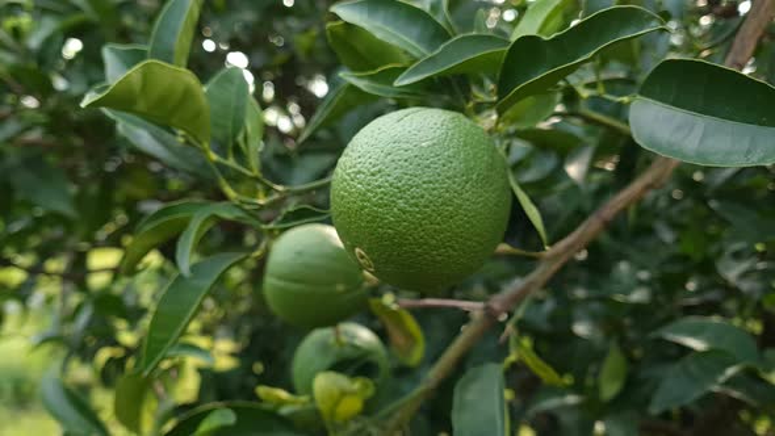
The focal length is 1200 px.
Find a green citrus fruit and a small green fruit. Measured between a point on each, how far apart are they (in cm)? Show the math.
Green citrus fruit: at (420, 197), depth: about 44.9 cm
Small green fruit: at (313, 279), depth: about 57.5 cm
Offset across the image: about 6.0 cm
Depth offset = 57.5 - 44.9 = 12.6 cm
Distance = sqrt(offset across the image^2 + depth offset^2) = sqrt(6.0^2 + 12.6^2) = 14.0 cm
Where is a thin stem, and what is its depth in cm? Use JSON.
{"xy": [440, 304], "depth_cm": 55.4}
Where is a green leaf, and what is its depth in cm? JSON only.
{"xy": [566, 51], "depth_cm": 45.1}
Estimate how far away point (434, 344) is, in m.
0.743
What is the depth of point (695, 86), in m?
0.452
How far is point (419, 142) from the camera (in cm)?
45.4
